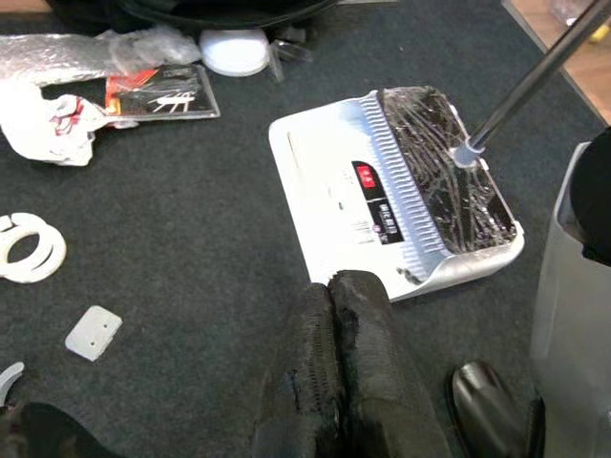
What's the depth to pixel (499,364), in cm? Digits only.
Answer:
41.9
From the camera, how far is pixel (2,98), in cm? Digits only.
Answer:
42.5
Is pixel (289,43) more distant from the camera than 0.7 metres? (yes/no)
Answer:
no
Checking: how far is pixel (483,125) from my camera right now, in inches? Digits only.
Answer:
15.7
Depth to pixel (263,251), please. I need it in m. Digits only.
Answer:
0.434
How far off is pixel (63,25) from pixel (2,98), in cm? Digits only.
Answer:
17.8
